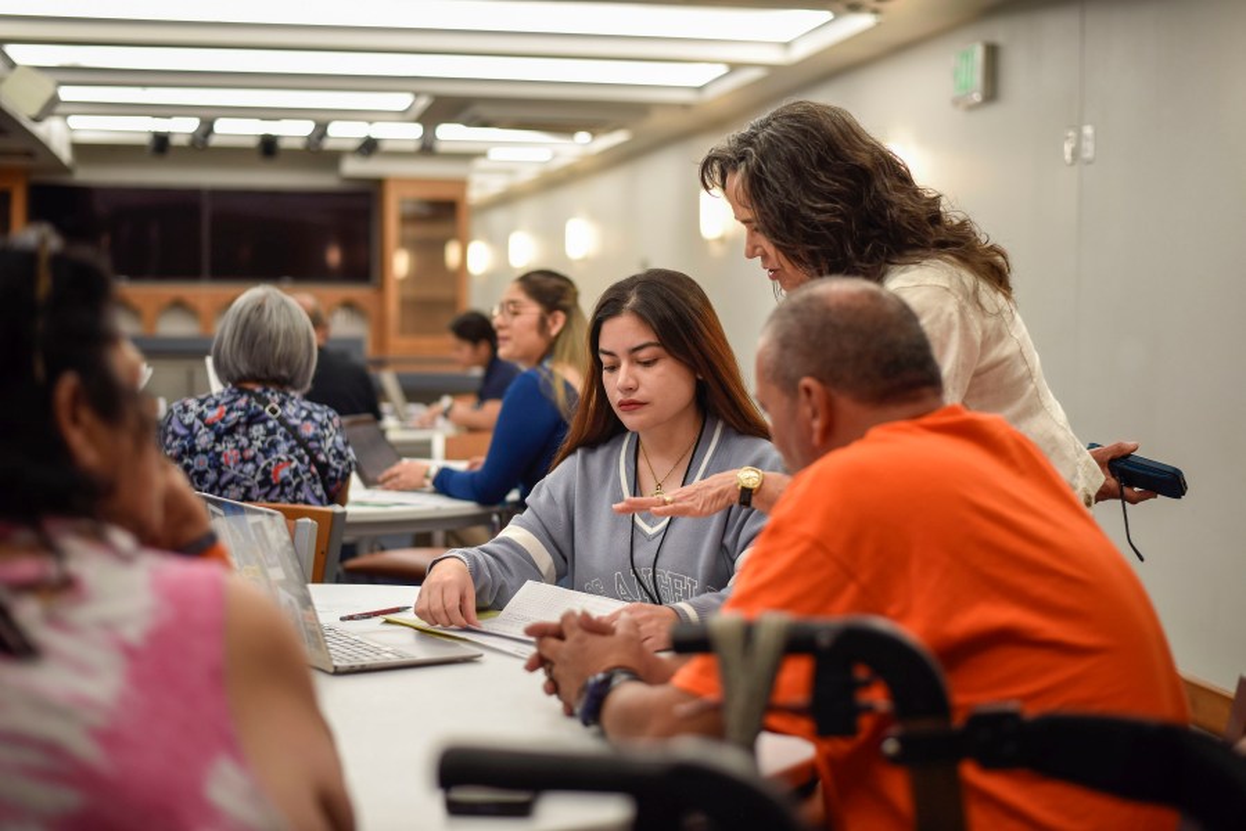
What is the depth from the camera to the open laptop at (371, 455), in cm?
453.5
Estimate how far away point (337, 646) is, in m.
1.771
